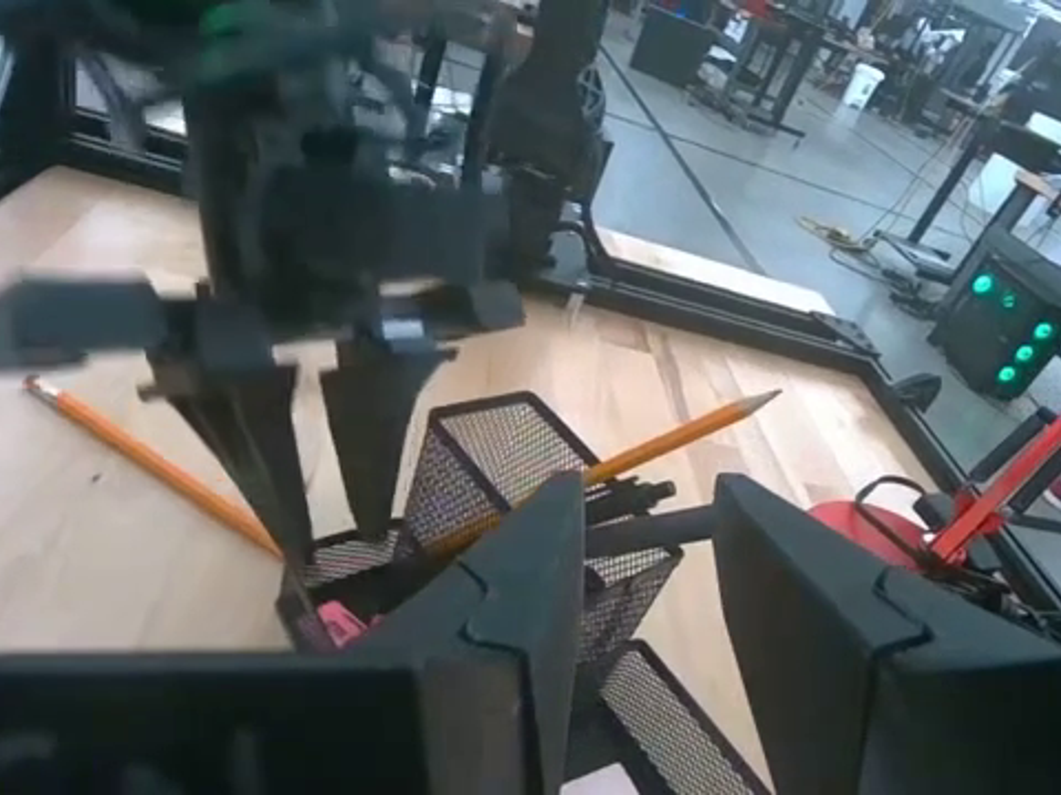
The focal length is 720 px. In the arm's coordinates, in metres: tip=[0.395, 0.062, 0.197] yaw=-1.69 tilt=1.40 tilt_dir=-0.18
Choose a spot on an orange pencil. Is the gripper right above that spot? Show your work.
Orange pencil: pixel (74, 409)
Spot straight below the gripper: below the image
Gap right in the image ≈ -0.207 m
Gap up in the image ≈ 0.204 m
Image right, in the arm's axes = (cos(yaw), sin(yaw)) = (cos(-1.69), sin(-1.69)) = (-0.119, -0.993)
Image up, in the arm's axes = (-sin(yaw), cos(yaw)) = (0.993, -0.119)
Move = gap right × image right + gap up × image up = -0.207 × (-0.119, -0.993) + 0.204 × (0.993, -0.119) = (0.227, 0.181) m
New position = tip + move = (0.395, 0.062) + (0.227, 0.181) = (0.622, 0.243) m
Distance to move = √(0.227² + 0.181²) = 0.290 m
Lined up (within 0.02 m)? 0.290 ≥ 0.02, so no
